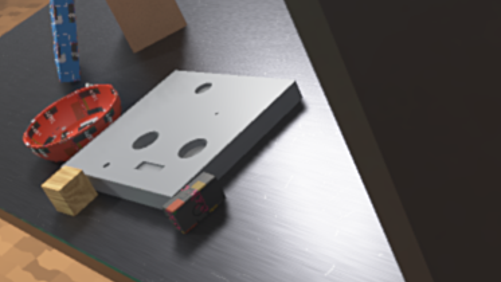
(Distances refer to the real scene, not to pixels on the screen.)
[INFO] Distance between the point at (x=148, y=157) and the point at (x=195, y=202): 129 millimeters
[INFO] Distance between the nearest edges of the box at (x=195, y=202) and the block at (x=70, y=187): 155 millimeters
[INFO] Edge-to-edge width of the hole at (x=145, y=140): 34 millimeters
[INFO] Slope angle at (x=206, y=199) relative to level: 90°
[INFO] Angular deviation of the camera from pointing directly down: 62°
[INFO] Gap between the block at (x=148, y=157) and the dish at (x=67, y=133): 11 millimeters
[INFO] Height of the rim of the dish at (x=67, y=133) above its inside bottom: 34 millimeters
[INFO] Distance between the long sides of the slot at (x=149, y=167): 14 millimeters
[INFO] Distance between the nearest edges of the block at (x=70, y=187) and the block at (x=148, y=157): 5 millimeters
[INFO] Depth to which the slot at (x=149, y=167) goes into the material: 4 millimeters
